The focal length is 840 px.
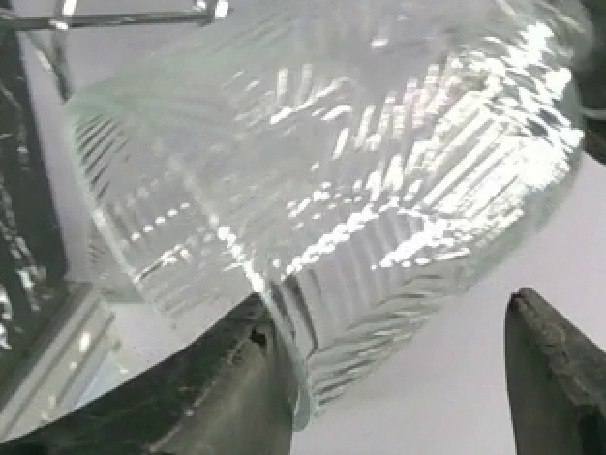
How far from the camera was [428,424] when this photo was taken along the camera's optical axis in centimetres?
77.5

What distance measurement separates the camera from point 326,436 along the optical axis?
80.1cm

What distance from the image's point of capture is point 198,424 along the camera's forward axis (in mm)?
86

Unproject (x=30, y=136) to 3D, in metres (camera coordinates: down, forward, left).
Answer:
(-0.066, 0.630, 0.194)

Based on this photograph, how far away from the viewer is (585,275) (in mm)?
665

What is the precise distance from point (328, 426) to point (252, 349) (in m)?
0.70

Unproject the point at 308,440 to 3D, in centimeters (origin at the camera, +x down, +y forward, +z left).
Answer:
(20.1, 80.6, -0.8)

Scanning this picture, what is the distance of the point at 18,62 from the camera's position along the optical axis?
2.010 feet

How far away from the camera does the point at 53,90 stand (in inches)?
25.71

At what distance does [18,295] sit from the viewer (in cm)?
61.4

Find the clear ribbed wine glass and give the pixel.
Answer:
(353,144)

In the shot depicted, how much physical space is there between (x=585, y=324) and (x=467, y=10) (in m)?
0.60

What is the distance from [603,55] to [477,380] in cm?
59.4

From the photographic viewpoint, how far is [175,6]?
0.61 m
